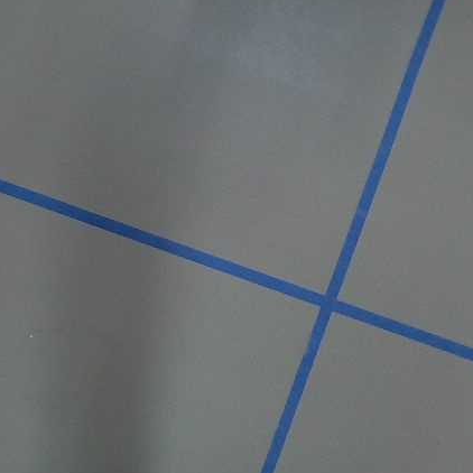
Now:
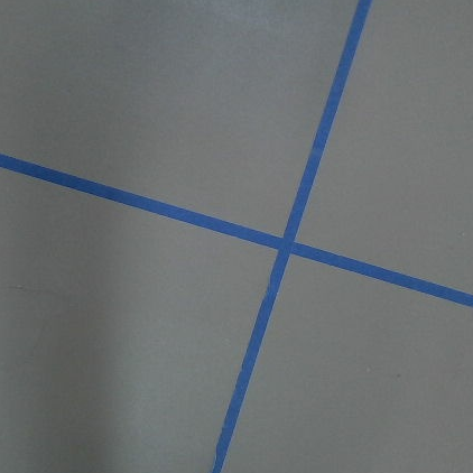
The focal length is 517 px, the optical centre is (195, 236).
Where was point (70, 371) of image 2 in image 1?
[109, 415]
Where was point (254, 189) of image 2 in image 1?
[299, 246]
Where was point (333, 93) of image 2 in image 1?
[380, 156]
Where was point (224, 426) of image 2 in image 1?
out of view
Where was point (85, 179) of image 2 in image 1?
[136, 228]
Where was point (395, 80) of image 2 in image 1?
[442, 146]
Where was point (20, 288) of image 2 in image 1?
[67, 330]
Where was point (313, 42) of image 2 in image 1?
[362, 106]
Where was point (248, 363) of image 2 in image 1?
[285, 419]
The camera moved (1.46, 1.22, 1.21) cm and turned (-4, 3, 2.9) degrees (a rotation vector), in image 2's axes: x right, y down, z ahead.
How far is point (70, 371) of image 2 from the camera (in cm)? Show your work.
Match in image 1: (109, 415)
Lens distortion: small
Without the rotation = (109, 415) rotated by (4, -3, -2.9) degrees = (91, 382)
Parallax in x = 91 - 70 = 21 px
Pixels from centre = 91 - 195 = -104 px
Depth = (focal length * move right - pixels from centre * move ahead) / parallax = (517 * 1.46 - (-104) * 1.21) / 21 = (754.82 - (-125.84)) / 21 = 880.66 / 21 = 41.9 cm
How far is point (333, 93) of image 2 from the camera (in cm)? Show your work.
Match in image 1: (380, 156)
Lens distortion: small
Without the rotation = (380, 156) rotated by (4, -3, -2.9) degrees = (347, 112)
Parallax in y = 112 - 93 = 19 px
Pixels from centre = 112 - 236 = -124 px
Depth = (focal length * move down - pixels from centre * move ahead) / parallax = (517 * 1.22 - (-124) * 1.21) / 19 = (630.74 - (-150.04)) / 19 = 780.78 / 19 = 41.1 cm
